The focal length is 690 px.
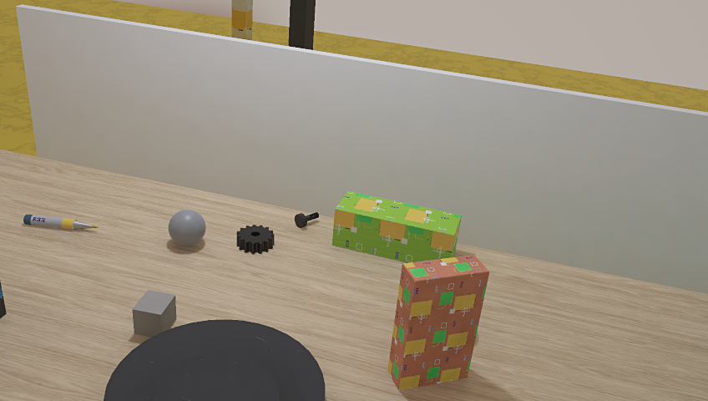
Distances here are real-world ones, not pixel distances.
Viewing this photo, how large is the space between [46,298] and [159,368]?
0.735 feet

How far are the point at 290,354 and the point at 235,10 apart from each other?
2048 mm

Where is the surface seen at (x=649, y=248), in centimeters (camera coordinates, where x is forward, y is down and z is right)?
(127.0, 8.9, 54.7)

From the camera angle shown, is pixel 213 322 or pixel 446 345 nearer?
pixel 446 345

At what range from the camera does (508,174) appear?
4.192 ft

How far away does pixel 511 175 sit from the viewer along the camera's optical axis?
127.7 centimetres

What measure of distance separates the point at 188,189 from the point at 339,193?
31.0 centimetres

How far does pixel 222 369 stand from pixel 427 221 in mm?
399

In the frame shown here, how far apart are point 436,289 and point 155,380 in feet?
1.122

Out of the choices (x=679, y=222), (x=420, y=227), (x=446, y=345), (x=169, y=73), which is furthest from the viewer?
(x=169, y=73)

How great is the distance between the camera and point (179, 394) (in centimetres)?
78.4

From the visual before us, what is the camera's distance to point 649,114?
116.6 cm

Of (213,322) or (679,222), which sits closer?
(213,322)

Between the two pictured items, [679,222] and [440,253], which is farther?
[679,222]

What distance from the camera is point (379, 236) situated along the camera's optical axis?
107.2 centimetres

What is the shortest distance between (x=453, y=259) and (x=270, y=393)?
264 millimetres

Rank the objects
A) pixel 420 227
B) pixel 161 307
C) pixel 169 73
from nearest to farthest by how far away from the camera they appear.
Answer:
pixel 161 307 < pixel 420 227 < pixel 169 73

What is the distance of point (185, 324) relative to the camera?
873 millimetres

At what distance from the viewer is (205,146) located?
4.668ft

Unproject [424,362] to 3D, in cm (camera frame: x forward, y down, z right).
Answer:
(81.6, 19.3, 8.4)

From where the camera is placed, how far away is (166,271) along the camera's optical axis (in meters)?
1.004

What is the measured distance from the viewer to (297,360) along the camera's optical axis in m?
0.837

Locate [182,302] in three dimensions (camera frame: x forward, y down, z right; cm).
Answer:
(94.1, 14.0, -23.5)
